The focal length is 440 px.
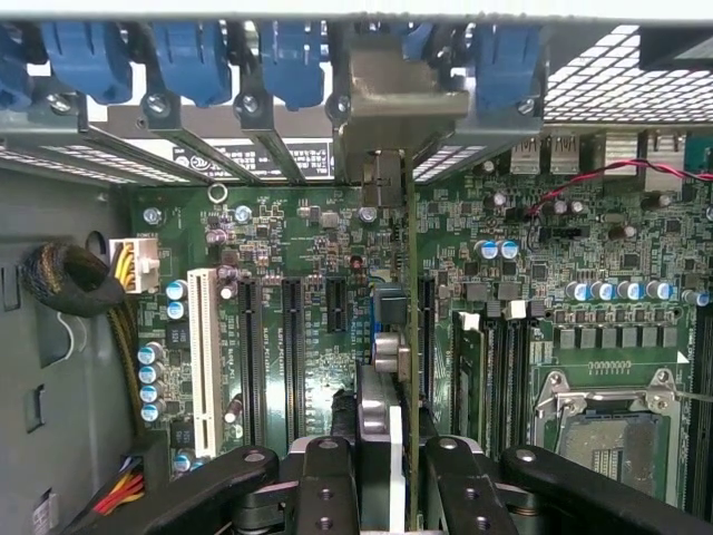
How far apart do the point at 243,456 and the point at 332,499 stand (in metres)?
0.028

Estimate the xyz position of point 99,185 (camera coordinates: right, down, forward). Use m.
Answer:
(-0.104, -0.035, 0.177)

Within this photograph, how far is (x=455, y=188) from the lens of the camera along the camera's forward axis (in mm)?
207

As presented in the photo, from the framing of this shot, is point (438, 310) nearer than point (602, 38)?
No

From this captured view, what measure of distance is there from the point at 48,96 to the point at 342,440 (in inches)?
4.01

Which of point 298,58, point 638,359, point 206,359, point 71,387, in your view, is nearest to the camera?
point 298,58

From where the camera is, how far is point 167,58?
80mm

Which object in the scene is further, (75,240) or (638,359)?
(638,359)

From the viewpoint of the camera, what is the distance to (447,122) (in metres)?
0.095

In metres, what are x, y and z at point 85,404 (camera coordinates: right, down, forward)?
(-0.110, 0.053, 0.176)

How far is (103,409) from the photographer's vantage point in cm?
18.8

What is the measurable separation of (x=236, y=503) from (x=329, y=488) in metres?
0.021

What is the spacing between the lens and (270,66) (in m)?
0.083

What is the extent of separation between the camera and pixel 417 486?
10.9 centimetres

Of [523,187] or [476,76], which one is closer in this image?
[476,76]

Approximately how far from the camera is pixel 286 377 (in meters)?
0.210

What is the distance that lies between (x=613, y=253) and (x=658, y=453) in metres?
0.105

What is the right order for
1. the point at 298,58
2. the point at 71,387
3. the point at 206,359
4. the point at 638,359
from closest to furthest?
the point at 298,58, the point at 71,387, the point at 206,359, the point at 638,359

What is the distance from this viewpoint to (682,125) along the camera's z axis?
6.75 inches

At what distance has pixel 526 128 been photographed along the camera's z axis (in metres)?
0.098

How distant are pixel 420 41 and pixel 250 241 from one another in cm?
13.8

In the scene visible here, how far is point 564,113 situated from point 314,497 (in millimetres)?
152

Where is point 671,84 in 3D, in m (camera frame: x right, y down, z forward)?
(0.092, -0.055, 0.126)
